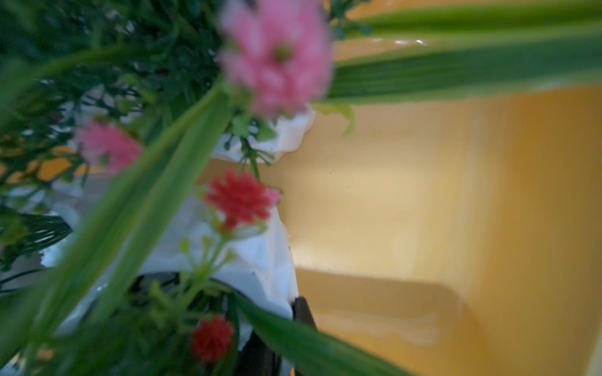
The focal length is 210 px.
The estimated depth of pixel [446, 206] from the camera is 15 centimetres.
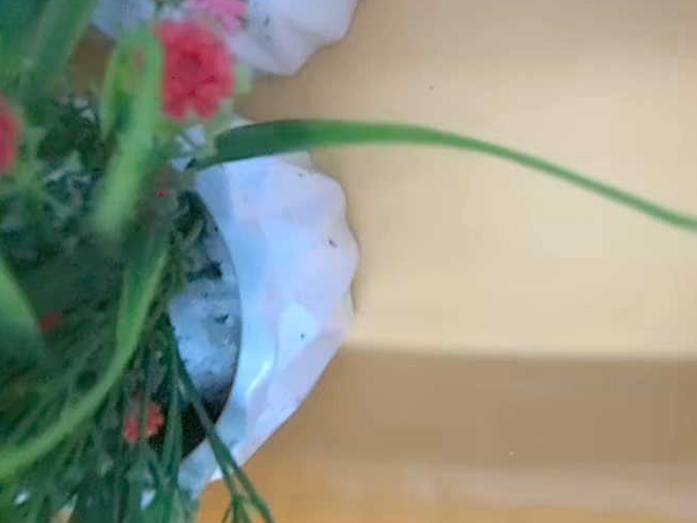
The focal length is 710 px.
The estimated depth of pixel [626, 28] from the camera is 20 centimetres.
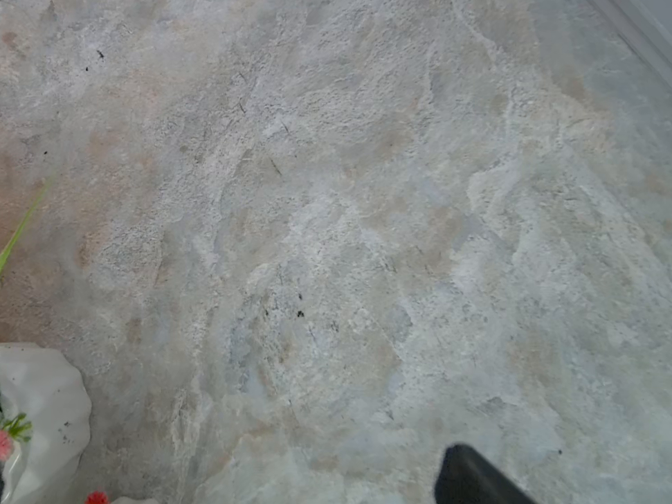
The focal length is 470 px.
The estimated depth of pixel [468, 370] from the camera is 32 centimetres.
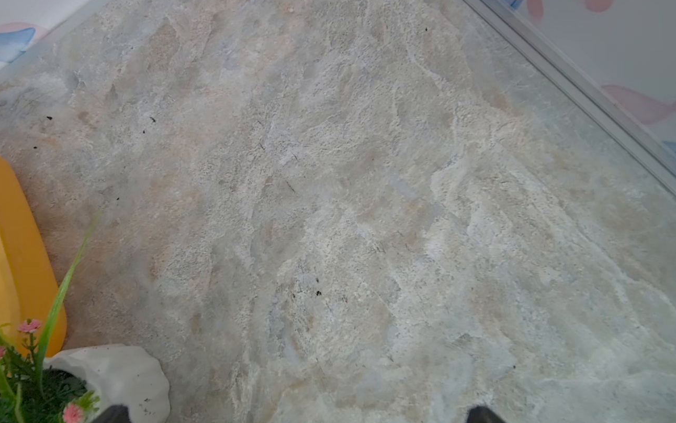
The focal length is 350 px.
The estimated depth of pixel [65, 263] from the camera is 32 centimetres.
